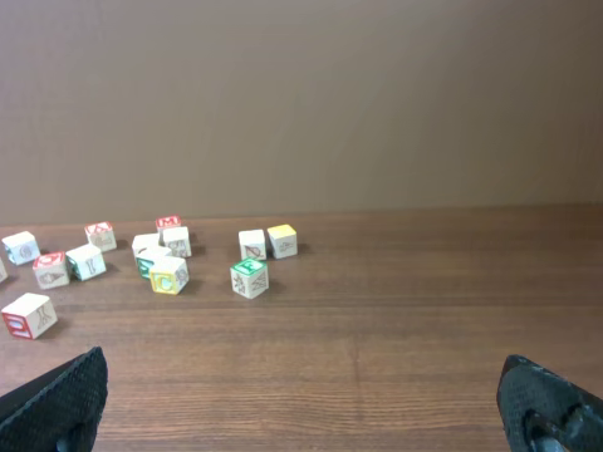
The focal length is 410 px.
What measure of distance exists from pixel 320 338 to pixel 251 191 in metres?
0.305

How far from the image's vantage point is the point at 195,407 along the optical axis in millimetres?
314

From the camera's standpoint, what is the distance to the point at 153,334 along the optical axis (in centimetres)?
39.1

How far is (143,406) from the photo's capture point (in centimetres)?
31.5

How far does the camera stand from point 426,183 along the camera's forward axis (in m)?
0.628

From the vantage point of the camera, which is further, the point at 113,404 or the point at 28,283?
the point at 28,283

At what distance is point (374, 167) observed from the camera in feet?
2.014

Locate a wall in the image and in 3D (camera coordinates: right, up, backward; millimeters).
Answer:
(283, 101), at (-25, 174, -567)

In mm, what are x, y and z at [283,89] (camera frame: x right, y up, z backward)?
(-25, 188, -561)

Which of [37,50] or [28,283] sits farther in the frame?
[37,50]

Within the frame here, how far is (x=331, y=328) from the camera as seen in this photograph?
0.394 meters

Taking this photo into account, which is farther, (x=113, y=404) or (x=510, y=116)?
(x=510, y=116)

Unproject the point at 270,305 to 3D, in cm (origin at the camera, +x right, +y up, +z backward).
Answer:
(-3.2, -8.4, -42.8)

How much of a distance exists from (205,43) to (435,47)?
0.306 meters

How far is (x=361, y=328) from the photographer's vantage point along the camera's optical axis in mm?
393

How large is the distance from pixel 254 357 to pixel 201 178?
1.089ft

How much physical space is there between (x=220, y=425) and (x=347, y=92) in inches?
17.44

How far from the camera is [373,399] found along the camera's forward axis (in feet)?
1.037
